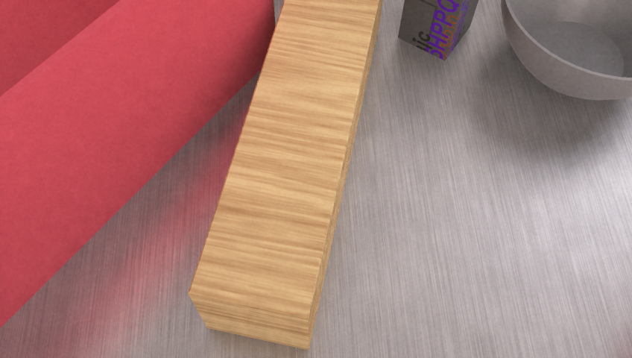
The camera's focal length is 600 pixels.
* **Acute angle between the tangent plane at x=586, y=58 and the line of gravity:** 90°
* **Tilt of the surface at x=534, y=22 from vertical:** 43°
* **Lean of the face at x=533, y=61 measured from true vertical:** 18°
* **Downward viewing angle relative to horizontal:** 61°
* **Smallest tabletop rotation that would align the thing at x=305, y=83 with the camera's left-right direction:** 78°
